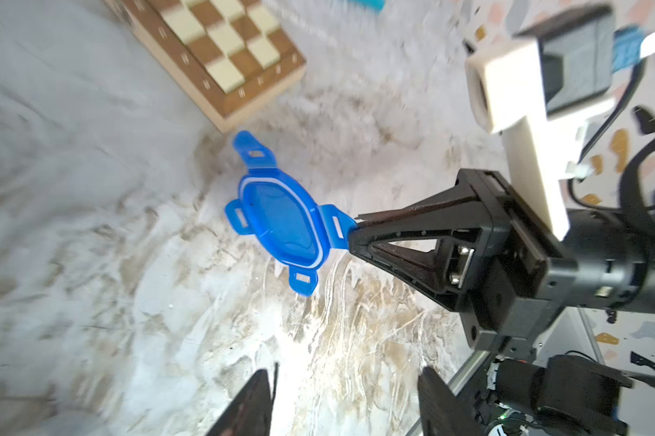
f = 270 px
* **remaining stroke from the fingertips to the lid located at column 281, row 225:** 0.114 metres
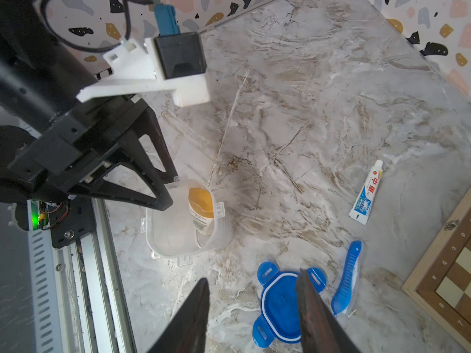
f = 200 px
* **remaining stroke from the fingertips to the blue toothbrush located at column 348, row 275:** 0.140 metres
